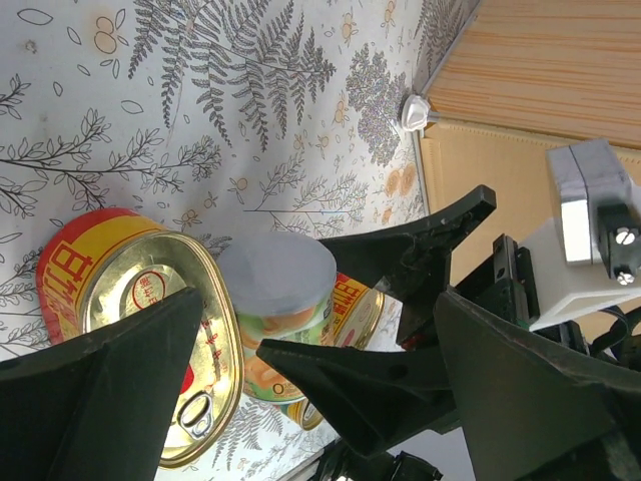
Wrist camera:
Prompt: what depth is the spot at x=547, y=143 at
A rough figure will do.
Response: 0.33 meters.

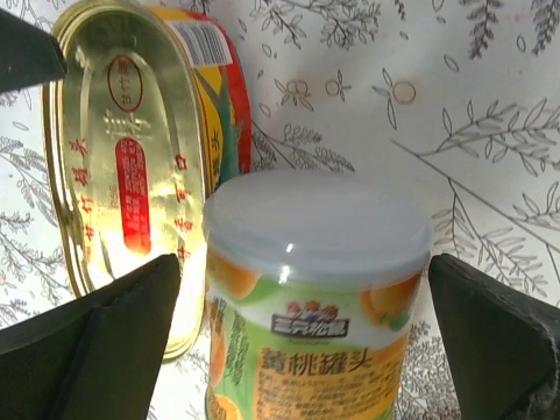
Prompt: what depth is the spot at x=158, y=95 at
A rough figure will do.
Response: 0.16 meters.

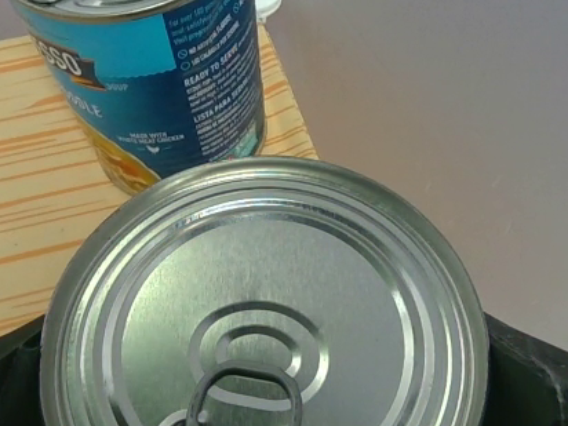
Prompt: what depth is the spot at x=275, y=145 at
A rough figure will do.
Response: 0.27 meters.

